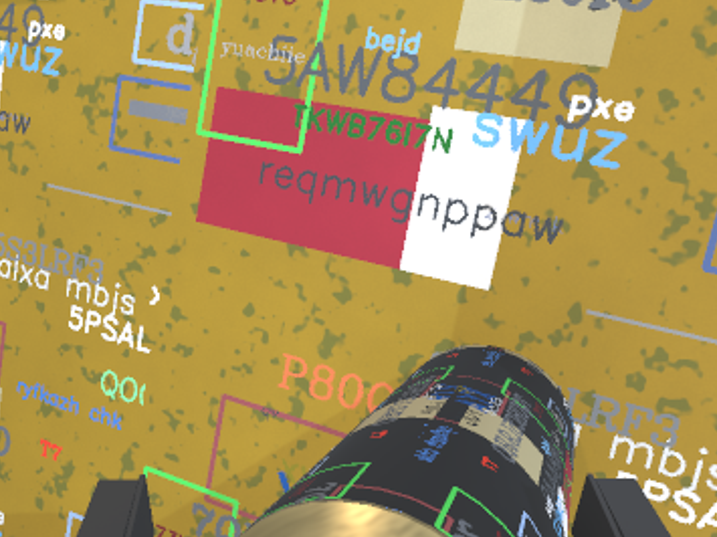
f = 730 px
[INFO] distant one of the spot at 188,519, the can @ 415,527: The spot at 188,519.
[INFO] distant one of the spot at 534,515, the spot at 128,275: The spot at 128,275.
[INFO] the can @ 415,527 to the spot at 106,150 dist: 0.208 m.
